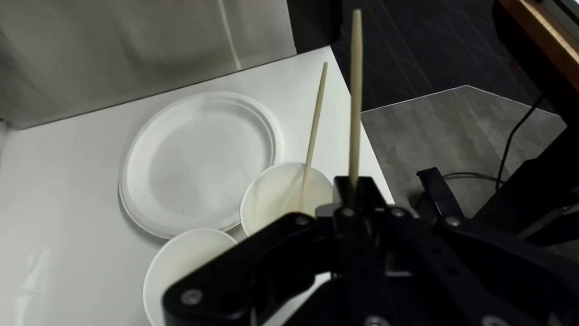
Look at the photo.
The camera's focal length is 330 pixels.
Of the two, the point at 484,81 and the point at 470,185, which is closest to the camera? the point at 470,185
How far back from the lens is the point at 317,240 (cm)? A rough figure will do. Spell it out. twelve centimetres
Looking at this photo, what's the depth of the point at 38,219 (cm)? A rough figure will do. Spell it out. forty-five centimetres
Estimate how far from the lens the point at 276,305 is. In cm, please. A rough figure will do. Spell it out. eleven centimetres
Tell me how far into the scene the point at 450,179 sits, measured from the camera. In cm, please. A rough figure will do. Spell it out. one hundred thirty centimetres
